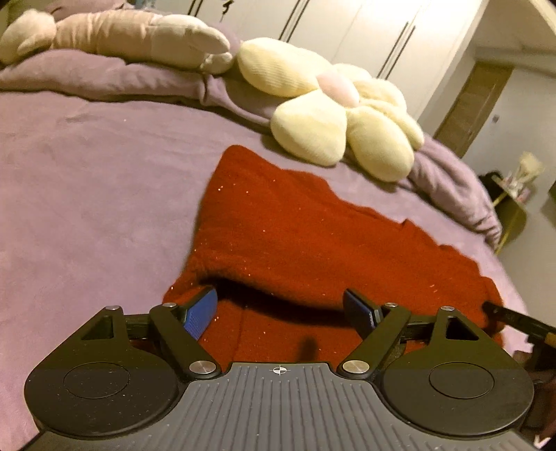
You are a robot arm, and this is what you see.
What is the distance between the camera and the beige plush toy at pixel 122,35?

0.352 m

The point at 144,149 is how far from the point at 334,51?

1.855 m

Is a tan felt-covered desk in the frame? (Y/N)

N

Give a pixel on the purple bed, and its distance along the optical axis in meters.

87,167, 0.238 m

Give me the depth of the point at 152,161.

0.294 m

